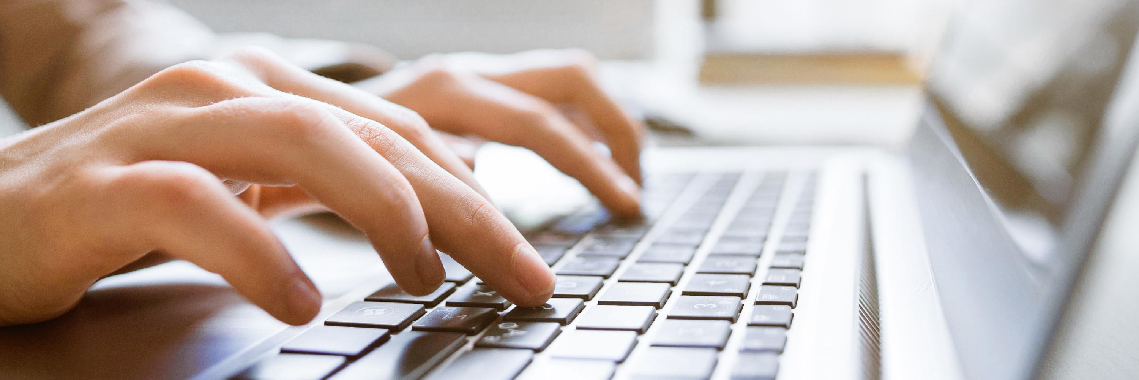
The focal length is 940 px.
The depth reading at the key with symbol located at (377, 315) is 0.145 m.
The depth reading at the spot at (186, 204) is 0.129 m.
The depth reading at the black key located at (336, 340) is 0.133 m.
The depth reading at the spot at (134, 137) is 0.141 m.
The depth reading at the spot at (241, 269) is 0.130 m.
